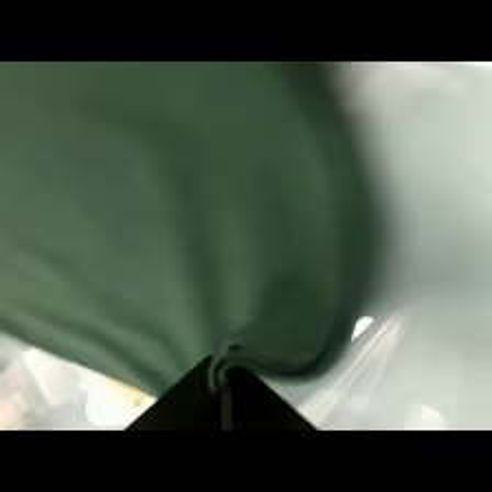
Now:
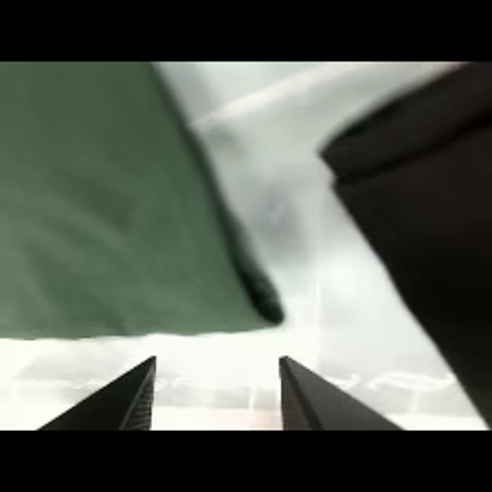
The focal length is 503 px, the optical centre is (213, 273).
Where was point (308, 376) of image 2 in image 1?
on the gripper
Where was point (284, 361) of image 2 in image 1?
on the gripper
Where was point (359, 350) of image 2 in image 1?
out of view
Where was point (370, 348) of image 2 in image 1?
out of view
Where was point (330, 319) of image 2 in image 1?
out of view
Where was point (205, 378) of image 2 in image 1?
out of view
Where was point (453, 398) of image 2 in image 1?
out of view
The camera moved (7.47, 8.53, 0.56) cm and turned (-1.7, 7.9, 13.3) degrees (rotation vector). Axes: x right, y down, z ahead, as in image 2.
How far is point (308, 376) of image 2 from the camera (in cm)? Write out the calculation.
In image 1: it moves with the camera, so can't triangulate
Depth by eye ~ 17.2 cm
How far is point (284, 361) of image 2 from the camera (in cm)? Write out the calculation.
In image 1: it moves with the camera, so can't triangulate
Depth by eye ~ 19.0 cm
